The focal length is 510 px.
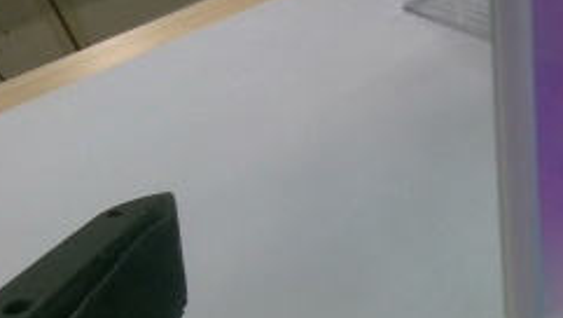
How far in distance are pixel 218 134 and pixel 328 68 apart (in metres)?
0.09

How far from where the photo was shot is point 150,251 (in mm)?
85

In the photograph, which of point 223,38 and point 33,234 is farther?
point 223,38

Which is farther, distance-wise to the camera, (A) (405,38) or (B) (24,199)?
(A) (405,38)

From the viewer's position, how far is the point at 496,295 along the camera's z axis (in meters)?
0.19

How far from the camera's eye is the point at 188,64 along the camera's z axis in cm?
38.5

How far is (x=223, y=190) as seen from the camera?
10.85 inches

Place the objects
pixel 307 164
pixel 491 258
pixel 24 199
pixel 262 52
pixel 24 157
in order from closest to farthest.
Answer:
1. pixel 491 258
2. pixel 307 164
3. pixel 24 199
4. pixel 24 157
5. pixel 262 52

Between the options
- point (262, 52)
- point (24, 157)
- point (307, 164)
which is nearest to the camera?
point (307, 164)

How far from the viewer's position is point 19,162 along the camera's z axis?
1.093ft

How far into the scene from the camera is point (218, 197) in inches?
10.72

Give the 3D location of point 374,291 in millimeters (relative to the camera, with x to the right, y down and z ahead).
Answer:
(39, 55, 207)

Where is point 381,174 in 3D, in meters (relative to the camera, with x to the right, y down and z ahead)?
(0.052, 0.008, 0.258)

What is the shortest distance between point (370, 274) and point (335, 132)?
103 millimetres

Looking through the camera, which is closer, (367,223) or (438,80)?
(367,223)

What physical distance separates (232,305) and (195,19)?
0.34 meters

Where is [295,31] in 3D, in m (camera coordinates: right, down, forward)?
(0.012, -0.096, 0.392)

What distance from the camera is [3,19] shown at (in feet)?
4.47

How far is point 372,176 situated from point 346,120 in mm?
51

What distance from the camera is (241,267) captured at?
0.764ft

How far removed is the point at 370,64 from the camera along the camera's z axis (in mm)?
339

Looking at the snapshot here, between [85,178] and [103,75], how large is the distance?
115mm
